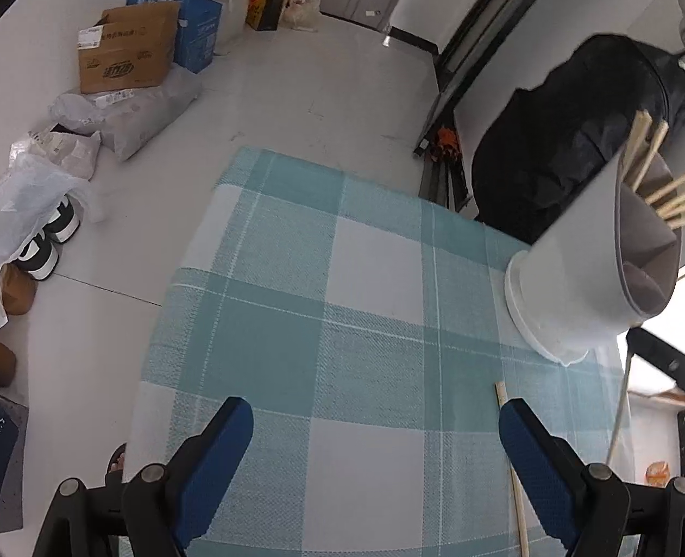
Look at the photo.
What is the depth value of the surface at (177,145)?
78.1 cm from the camera.
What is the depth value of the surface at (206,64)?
100.0 cm from the camera.
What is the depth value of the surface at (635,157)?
16.8 cm from the camera.
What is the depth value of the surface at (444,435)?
18.4 cm from the camera.
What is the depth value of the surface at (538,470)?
6.8 cm from the camera.
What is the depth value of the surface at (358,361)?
19.3 cm from the camera.
